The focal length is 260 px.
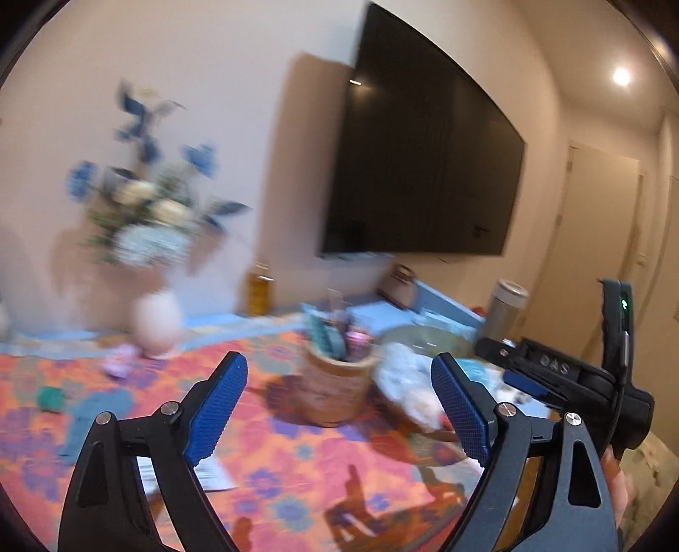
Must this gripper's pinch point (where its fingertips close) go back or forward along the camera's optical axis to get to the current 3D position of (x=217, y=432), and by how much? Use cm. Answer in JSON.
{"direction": "back", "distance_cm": 5.5}

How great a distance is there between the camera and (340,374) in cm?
28.0

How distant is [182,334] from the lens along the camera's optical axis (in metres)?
0.38

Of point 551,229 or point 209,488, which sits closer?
point 209,488

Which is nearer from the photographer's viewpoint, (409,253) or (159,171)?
(159,171)

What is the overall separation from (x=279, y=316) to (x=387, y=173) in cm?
37.5

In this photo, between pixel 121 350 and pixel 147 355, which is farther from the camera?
pixel 147 355

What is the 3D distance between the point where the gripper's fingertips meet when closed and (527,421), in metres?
0.10

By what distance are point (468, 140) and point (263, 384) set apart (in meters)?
0.76

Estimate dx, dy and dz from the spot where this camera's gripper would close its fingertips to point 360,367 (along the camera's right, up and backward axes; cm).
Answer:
(2.6, -5.9, -15.0)

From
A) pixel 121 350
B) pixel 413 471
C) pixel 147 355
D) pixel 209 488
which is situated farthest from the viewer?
pixel 147 355

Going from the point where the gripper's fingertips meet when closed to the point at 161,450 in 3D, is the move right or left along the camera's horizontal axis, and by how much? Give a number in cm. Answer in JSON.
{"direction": "left", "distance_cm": 4.8}

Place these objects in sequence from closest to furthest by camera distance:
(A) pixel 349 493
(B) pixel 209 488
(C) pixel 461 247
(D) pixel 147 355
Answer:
1. (B) pixel 209 488
2. (A) pixel 349 493
3. (D) pixel 147 355
4. (C) pixel 461 247

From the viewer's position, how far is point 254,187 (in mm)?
448

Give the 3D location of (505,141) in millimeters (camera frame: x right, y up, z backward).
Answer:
(614, 516, -702)

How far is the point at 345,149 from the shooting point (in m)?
0.41

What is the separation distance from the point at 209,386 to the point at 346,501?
257mm

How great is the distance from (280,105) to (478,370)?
0.60 meters

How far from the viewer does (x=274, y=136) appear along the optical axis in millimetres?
420

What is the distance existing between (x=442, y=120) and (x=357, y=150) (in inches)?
10.86

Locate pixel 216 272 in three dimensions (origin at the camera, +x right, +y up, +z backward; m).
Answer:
(-0.240, 0.020, -0.479)

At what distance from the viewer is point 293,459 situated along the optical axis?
262 mm

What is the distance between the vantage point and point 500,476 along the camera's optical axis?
0.04 meters

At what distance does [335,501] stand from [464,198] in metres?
0.77

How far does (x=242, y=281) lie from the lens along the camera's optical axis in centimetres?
52.2

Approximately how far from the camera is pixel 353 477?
0.25 metres

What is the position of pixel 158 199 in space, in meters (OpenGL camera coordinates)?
(-0.255, 0.120, -0.296)
